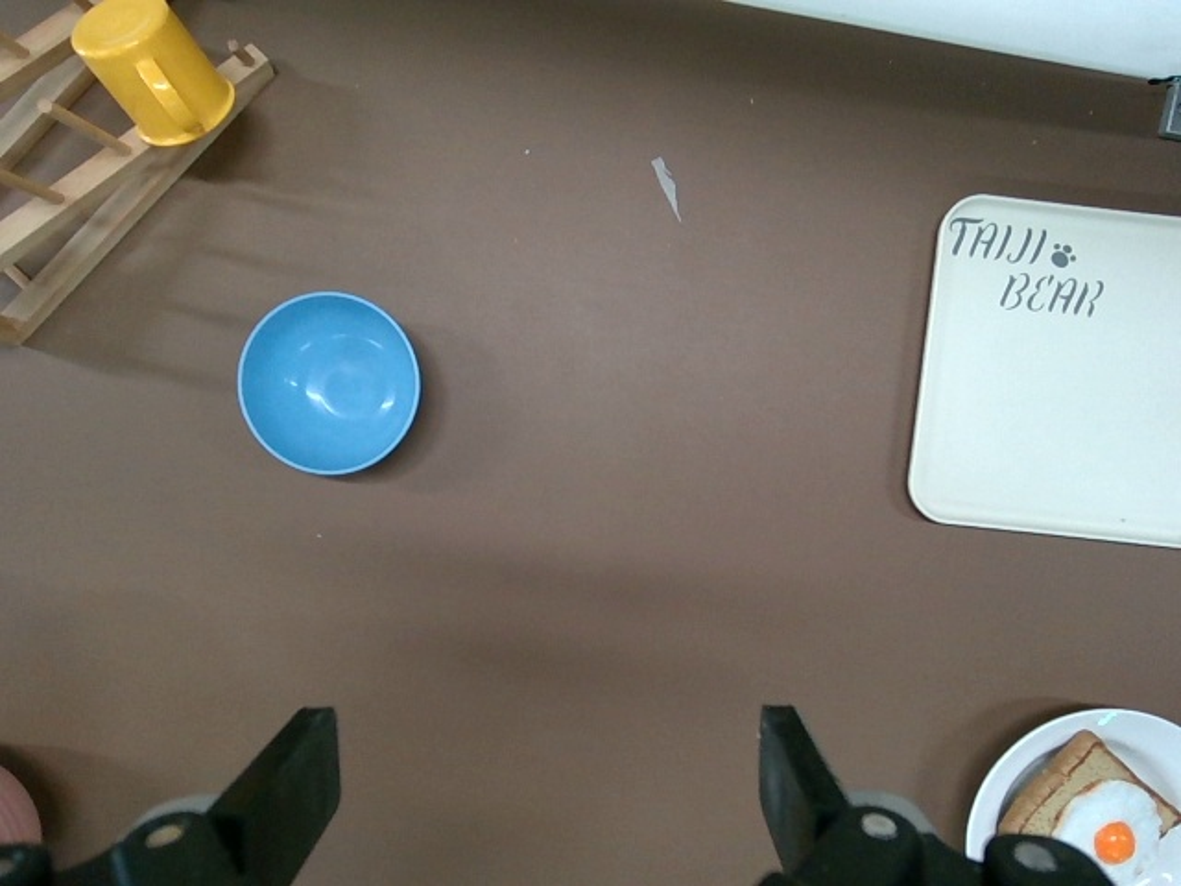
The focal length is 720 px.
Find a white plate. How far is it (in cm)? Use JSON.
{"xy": [1141, 739], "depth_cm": 56.0}
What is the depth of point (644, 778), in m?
0.583
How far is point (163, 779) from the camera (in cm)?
58.2
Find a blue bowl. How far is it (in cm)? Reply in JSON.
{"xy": [329, 386], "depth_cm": 55.9}
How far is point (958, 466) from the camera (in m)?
0.578
